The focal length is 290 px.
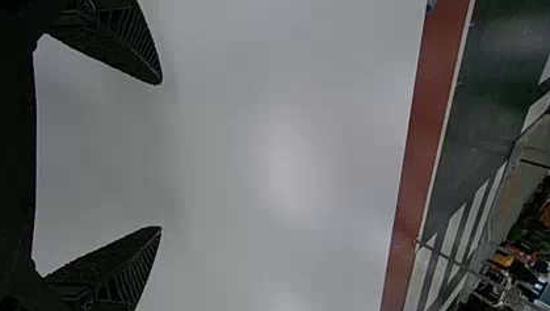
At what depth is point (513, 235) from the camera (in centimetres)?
762.4

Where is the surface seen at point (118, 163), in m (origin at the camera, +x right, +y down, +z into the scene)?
(-0.121, 0.006, 0.219)

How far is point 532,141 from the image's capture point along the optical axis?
589.9 cm

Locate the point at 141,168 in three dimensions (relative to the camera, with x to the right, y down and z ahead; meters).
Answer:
(-0.110, 0.011, 0.232)

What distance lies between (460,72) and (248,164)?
3002 mm

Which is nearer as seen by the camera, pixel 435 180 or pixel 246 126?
pixel 246 126

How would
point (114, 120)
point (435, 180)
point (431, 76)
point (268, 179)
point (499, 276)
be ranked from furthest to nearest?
point (499, 276)
point (435, 180)
point (431, 76)
point (268, 179)
point (114, 120)

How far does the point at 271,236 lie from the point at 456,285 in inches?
261.13

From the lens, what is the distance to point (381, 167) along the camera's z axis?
48.9 centimetres

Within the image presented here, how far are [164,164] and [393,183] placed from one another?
0.439m

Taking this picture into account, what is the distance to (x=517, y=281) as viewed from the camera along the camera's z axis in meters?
7.855

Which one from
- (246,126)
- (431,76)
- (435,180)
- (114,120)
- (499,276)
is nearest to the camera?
(114,120)

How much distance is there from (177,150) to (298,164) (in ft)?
0.511

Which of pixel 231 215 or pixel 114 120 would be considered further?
pixel 231 215

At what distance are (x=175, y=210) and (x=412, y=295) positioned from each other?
179.53 inches

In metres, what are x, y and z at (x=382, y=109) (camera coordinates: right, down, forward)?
(0.164, -0.070, 0.432)

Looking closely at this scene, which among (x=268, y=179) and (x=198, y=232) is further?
(x=268, y=179)

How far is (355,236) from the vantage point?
0.516 meters

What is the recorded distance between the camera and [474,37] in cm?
256.4

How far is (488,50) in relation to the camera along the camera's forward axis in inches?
114.54

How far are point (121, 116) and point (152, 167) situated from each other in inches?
1.94

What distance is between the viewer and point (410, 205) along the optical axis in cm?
289.0

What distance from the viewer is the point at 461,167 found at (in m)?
3.597
